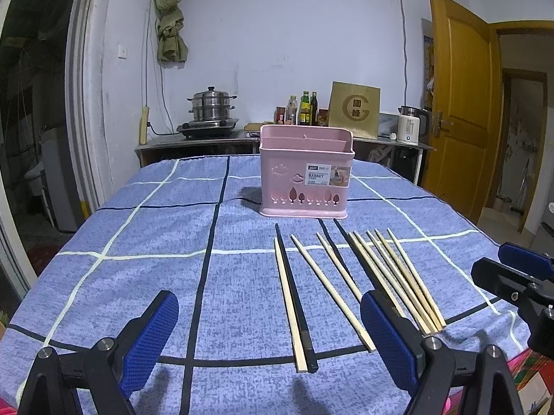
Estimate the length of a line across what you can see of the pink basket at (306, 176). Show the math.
Real size ~ 13.8 cm
Opposite edges: (261, 170), (350, 173)
Size in pixels = sqrt((350 - 261)**2 + (173 - 170)**2) = 89 px
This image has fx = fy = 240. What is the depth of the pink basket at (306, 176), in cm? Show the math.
Depth = focal length * real size / size in pixels = 240 * 13.8 / 89 = 37.2 cm
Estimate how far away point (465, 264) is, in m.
0.27
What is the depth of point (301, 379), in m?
0.15
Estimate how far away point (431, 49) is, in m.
1.26
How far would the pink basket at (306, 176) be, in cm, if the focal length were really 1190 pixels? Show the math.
Depth = focal length * real size / size in pixels = 1190 * 13.8 / 89 = 184.5 cm
